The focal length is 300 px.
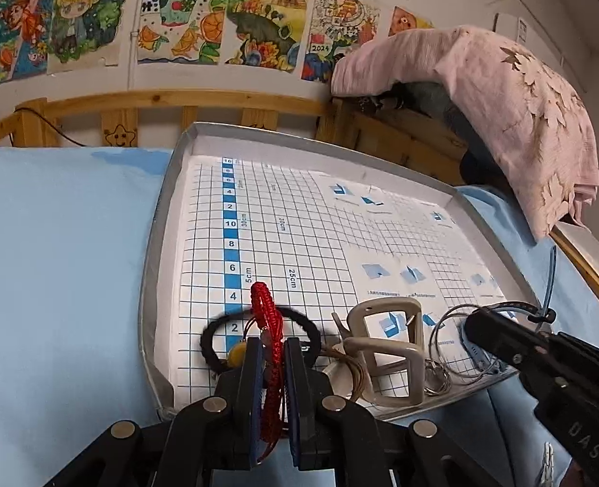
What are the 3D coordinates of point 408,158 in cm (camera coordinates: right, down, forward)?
(29.7, -23.3, 74.9)

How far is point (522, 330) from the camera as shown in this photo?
0.373 feet

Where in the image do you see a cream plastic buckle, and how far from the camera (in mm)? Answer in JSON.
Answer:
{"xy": [387, 351], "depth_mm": 116}

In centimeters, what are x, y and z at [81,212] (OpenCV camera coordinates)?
(-14.0, -2.4, 15.4)

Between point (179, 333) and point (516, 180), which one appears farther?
point (516, 180)

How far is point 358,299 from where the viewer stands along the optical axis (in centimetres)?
19.8

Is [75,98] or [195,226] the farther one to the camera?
[75,98]

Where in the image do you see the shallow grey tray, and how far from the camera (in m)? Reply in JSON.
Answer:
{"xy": [161, 244], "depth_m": 0.153}

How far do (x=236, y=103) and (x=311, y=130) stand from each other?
29.1 centimetres

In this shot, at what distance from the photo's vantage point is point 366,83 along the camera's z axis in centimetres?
75.0

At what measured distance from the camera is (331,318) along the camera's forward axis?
7.02 inches

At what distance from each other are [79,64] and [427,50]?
0.96 meters

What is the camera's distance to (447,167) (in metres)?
0.62

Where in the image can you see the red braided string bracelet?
[265,310]

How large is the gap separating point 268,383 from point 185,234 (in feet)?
0.39

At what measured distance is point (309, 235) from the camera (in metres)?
0.23

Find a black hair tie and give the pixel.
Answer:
[207, 341]

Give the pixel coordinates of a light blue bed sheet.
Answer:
[11,273]

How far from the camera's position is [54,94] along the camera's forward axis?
0.62 m

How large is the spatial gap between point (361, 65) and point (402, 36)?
0.18 metres

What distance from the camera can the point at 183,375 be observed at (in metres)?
0.13

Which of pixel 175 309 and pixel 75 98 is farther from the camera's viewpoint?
pixel 75 98
